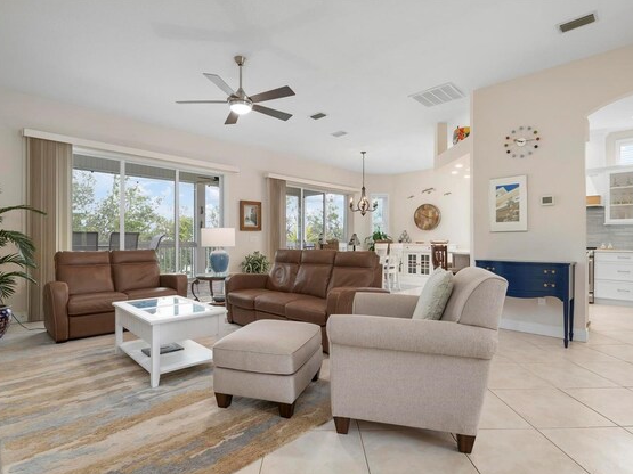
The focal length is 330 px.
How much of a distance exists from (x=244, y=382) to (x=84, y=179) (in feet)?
14.2

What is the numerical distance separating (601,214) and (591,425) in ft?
16.8

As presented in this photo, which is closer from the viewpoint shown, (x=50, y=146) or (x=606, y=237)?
(x=50, y=146)

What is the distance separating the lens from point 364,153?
6953 millimetres

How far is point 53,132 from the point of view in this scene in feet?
14.0

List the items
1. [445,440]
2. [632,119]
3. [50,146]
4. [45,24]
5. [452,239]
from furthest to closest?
[452,239]
[632,119]
[50,146]
[45,24]
[445,440]

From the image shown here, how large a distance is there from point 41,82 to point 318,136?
12.4ft

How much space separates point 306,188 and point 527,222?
4942mm

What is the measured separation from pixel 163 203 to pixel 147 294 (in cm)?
214

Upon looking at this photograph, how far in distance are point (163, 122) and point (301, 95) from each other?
2.37 meters

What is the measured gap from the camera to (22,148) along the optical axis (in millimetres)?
4066

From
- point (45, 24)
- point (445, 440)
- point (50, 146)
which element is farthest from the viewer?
point (50, 146)

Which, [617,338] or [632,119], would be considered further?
[632,119]

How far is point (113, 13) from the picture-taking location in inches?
103

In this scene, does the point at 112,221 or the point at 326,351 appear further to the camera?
the point at 112,221

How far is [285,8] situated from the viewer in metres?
2.56

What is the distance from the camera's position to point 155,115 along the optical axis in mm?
4814

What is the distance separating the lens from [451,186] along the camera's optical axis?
26.7 ft

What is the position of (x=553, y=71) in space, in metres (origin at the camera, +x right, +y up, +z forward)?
(2.51, 1.76, 3.53)

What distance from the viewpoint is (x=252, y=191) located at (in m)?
6.48

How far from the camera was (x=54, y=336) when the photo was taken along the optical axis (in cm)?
326

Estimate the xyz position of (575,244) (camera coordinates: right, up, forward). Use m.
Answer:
(2.67, -0.08, 3.42)

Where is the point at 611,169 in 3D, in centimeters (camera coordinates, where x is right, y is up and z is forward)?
(474, 109, 534)
